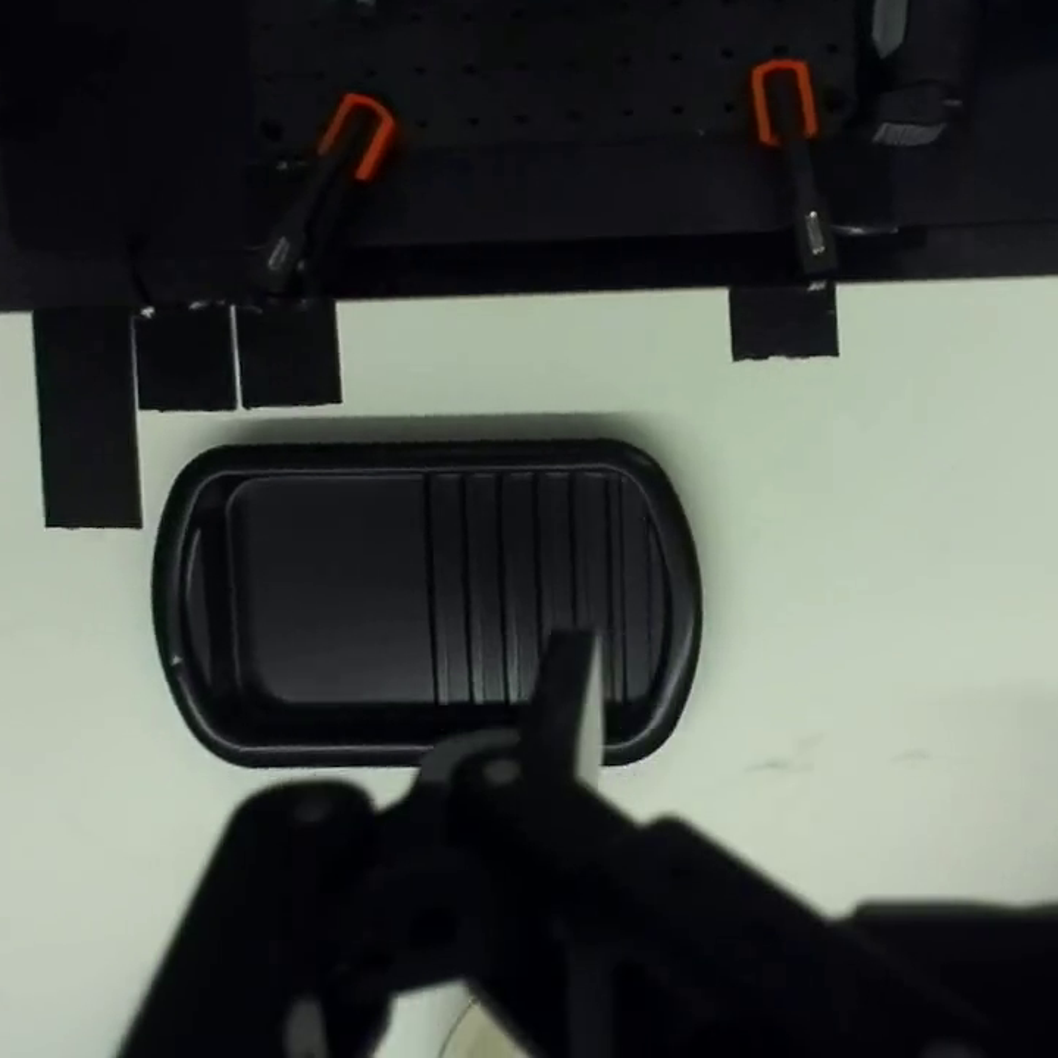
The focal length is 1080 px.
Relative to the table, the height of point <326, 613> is 0.0 centimetres.
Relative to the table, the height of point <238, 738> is 2.8 centimetres.
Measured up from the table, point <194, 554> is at 2.0 centimetres.
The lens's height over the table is 51.8 centimetres.
